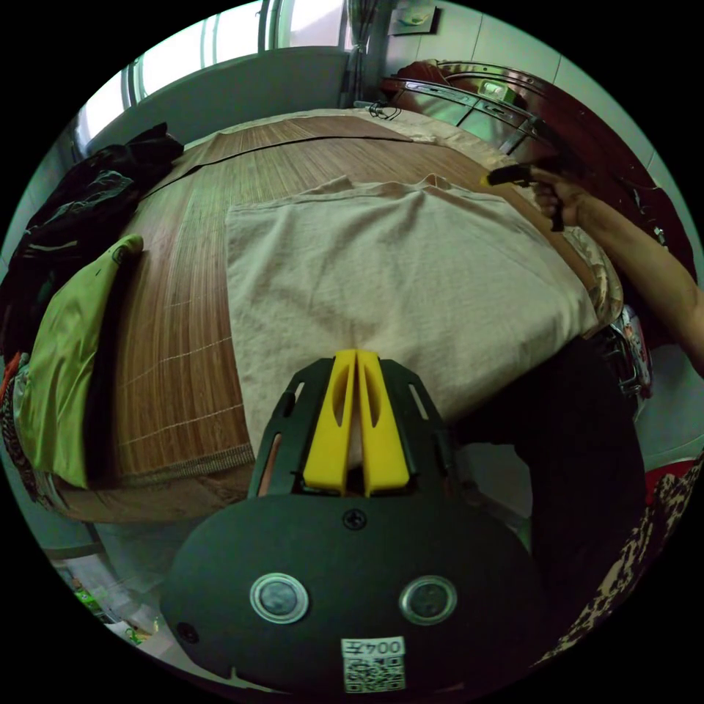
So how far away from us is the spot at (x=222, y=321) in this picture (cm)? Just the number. 23.7
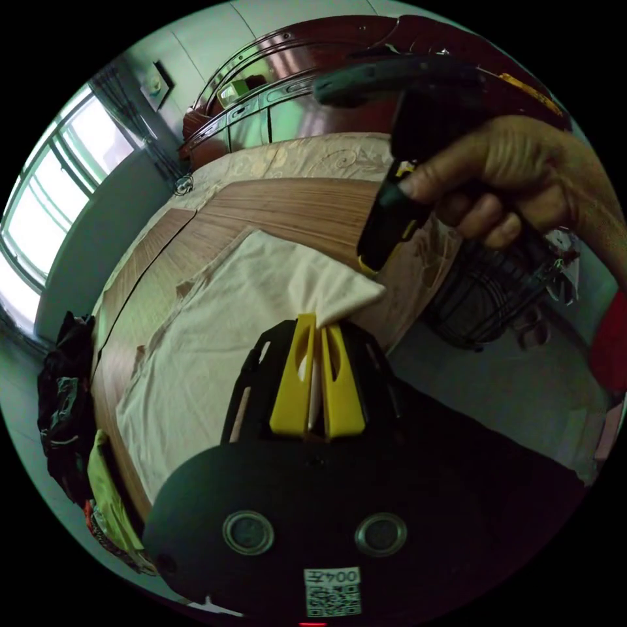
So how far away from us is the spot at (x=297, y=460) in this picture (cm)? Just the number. 4.6
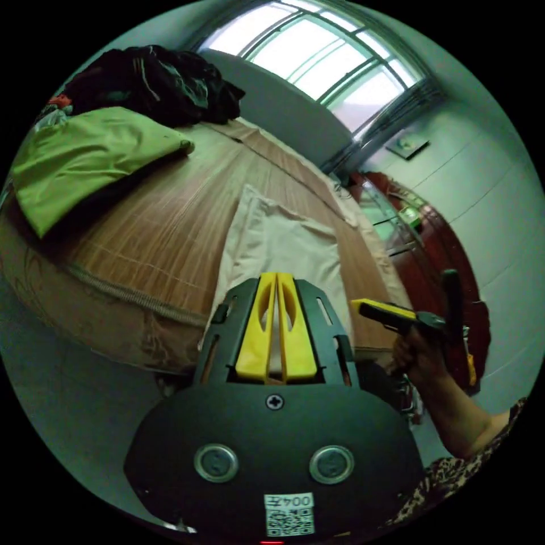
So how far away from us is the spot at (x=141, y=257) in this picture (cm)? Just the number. 19.5
